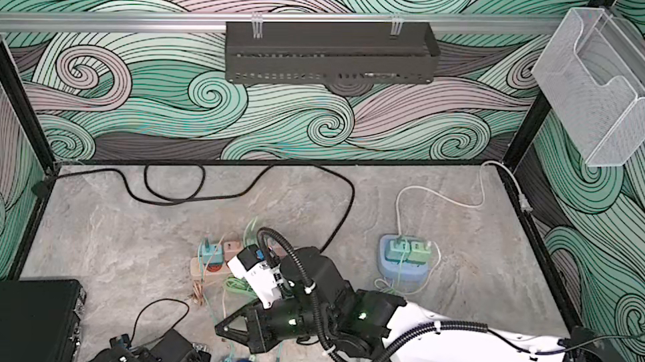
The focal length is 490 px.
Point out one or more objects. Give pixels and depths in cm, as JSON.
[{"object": "black power strip cable", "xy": [177, 183], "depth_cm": 120.3}, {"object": "white power strip cable", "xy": [527, 205], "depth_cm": 118.9}]
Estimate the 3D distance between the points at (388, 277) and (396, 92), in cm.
43.4
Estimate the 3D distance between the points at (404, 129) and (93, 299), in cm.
83.0
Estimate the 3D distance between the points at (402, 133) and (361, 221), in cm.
27.3
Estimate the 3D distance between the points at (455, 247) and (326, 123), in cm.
42.2
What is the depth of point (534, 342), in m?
0.480
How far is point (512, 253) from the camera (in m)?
1.065
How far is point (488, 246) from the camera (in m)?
1.072
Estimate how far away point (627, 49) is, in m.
0.861
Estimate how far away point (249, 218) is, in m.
1.118
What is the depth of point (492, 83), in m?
1.111
